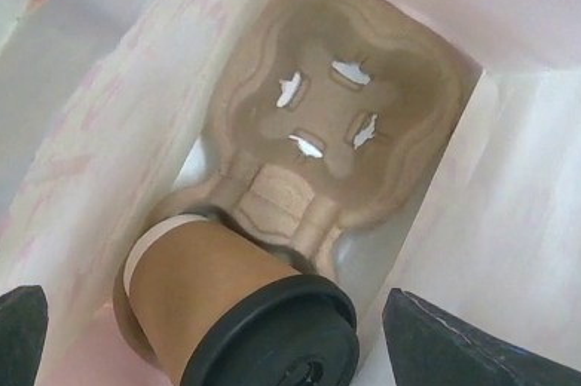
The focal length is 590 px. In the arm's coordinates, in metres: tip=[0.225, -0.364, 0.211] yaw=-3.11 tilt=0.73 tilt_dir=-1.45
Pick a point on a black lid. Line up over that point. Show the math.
Black lid: at (247, 346)
Where the gripper would land: (241, 228)
Offset right in the image ≈ 0.006 m
Offset up in the image ≈ -0.035 m
Image right, in the arm's axes = (cos(yaw), sin(yaw)) = (cos(-3.11), sin(-3.11)) = (-1.000, -0.032)
Image up, in the arm's axes = (-sin(yaw), cos(yaw)) = (0.032, -1.000)
Move = offset right × image right + offset up × image up = 0.006 × (-1.000, -0.032) + (-0.035) × (0.032, -1.000) = (-0.007, 0.035) m
Goal = tip + move = (0.225, -0.364) + (-0.007, 0.035) = (0.218, -0.329) m
Length of the move = √((-0.007)² + 0.035²) = 0.036 m
Lined up to begin with (within 0.02 m)? 0.036 ≥ 0.02, so no
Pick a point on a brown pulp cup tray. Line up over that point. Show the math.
Brown pulp cup tray: at (351, 116)
Where the gripper would land: (241, 228)
Offset right in the image ≈ 0.053 m
Offset up in the image ≈ 0.054 m
Image right, in the arm's axes = (cos(yaw), sin(yaw)) = (cos(-3.11), sin(-3.11)) = (-1.000, -0.032)
Image up, in the arm's axes = (-sin(yaw), cos(yaw)) = (0.032, -1.000)
Move = offset right × image right + offset up × image up = 0.053 × (-1.000, -0.032) + 0.054 × (0.032, -1.000) = (-0.051, -0.056) m
Goal = tip + move = (0.225, -0.364) + (-0.051, -0.056) = (0.174, -0.420) m
Length of the move = √((-0.051)² + (-0.056)²) = 0.076 m
Lined up to begin with (within 0.02 m)? 0.076 ≥ 0.02, so no
